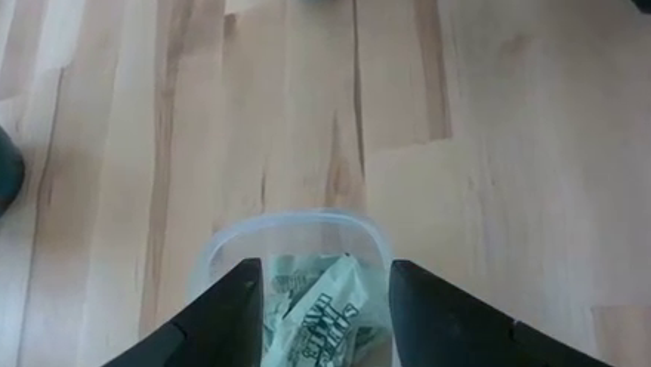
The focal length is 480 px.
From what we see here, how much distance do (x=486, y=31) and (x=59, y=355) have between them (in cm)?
29.2

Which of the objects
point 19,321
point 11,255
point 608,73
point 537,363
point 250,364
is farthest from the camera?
point 11,255

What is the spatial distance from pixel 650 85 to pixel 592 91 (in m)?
0.021

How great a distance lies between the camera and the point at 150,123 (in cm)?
29.8

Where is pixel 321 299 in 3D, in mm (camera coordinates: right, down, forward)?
(-2, 42, 171)

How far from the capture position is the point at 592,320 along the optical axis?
0.616ft

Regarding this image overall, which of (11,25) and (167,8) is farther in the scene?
(11,25)

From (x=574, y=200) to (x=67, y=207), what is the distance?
28.7cm

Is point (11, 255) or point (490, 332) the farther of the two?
point (11, 255)

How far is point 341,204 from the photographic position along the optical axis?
238 mm

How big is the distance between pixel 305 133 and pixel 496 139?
3.72 inches

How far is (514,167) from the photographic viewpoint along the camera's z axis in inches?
8.54

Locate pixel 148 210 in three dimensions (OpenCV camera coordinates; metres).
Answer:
(-0.105, 0.016, 0.276)

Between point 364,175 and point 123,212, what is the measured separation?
150mm

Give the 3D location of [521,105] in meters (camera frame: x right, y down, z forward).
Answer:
(0.088, -0.035, 0.225)

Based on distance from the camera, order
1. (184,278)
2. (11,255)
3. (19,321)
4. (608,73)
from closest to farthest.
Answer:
(608,73) < (184,278) < (19,321) < (11,255)

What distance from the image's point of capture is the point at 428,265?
0.704ft

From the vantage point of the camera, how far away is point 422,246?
21.8 centimetres

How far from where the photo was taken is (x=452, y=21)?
25.1cm

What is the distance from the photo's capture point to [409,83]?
24.8 centimetres

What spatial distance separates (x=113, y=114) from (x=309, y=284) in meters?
0.209

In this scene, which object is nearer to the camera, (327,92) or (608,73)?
(608,73)

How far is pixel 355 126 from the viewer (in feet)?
0.819
